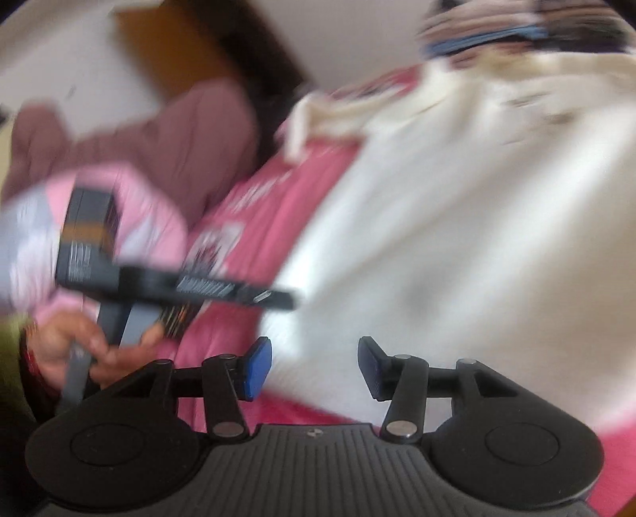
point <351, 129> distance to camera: 18.1 inches
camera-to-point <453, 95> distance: 15.1 inches
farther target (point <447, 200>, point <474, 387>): point <447, 200>
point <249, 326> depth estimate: 11.2 inches
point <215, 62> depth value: 69.9 inches
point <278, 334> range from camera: 9.7 inches
